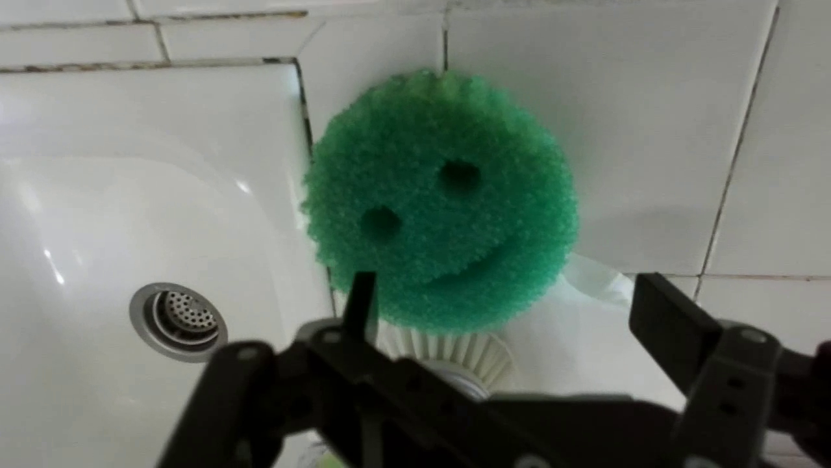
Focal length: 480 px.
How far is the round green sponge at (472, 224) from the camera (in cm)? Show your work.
Physical size ~ 9.7 cm
Endpoints: (324, 131), (557, 277)
Size in pixels = sqrt((557 - 324)**2 + (277 - 131)**2) = 275 px
Depth = focal length * physical size / size in pixels = 480 * 9.7 / 275 = 16.9 cm
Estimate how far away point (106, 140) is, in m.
0.213
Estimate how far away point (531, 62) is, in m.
0.176
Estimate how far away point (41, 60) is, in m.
0.198
